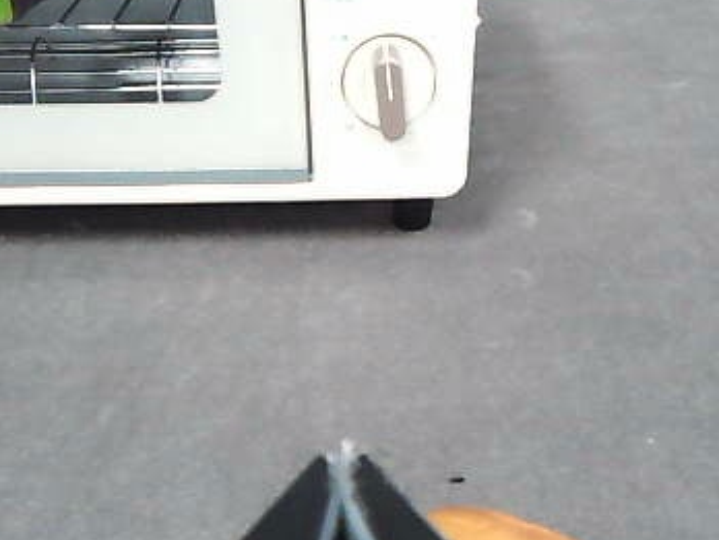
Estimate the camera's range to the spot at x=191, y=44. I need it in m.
0.361
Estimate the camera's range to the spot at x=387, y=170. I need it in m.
0.386
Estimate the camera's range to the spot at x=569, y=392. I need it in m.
0.327
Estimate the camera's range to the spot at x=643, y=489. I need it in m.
0.288
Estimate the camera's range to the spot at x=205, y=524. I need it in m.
0.275
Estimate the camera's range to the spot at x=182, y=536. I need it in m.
0.271
